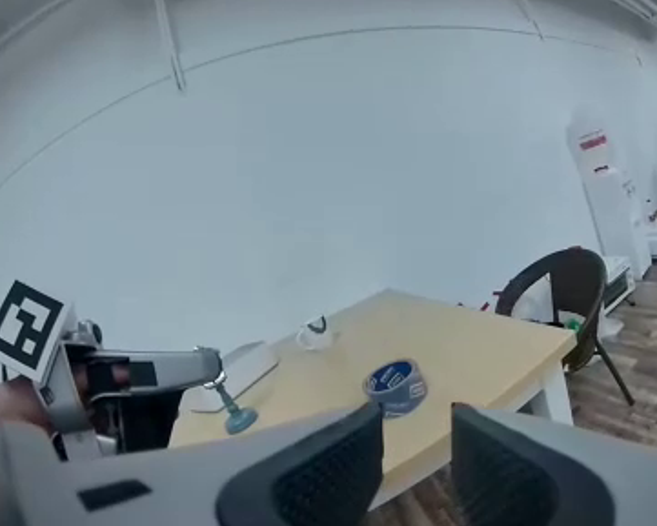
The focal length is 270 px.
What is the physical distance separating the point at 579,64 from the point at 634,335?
250.3 cm

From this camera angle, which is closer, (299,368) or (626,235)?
(299,368)

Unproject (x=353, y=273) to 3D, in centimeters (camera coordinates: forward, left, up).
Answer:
(129.4, -11.7, -5.1)

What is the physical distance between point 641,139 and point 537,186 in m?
2.101

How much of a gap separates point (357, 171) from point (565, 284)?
1086 mm

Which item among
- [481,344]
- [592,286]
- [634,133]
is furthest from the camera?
[634,133]

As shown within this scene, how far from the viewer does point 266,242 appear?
127.1 centimetres

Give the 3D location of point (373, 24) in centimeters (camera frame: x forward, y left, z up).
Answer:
(135.9, -17.4, 143.3)

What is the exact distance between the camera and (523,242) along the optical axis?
54.35 inches

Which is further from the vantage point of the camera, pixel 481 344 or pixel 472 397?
pixel 481 344

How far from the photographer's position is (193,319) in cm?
123.2

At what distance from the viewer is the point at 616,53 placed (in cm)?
160.9

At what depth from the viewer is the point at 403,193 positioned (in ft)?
4.363

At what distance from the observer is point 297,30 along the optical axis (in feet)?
4.336

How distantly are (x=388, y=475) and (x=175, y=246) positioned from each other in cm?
126.7

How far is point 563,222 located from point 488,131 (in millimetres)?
838

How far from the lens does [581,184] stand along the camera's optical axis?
1.451 m

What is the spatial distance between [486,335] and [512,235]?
1.272 metres

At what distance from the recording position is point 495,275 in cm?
135.4

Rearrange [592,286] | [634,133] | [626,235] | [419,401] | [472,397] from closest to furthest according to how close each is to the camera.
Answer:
[472,397] < [419,401] < [592,286] < [626,235] < [634,133]

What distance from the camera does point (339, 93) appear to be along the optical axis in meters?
1.325

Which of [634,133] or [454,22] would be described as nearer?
[454,22]

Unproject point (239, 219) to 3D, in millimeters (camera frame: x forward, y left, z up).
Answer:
(1267, 402, 193)
